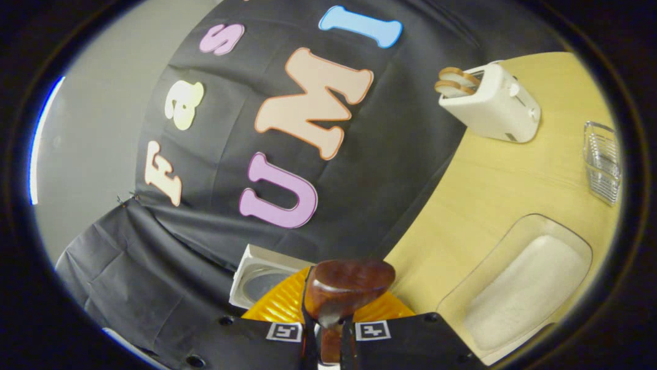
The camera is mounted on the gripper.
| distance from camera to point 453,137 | 58.5 cm |
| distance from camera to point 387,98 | 56.9 cm |
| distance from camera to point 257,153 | 64.7 cm |
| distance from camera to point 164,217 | 69.7 cm |
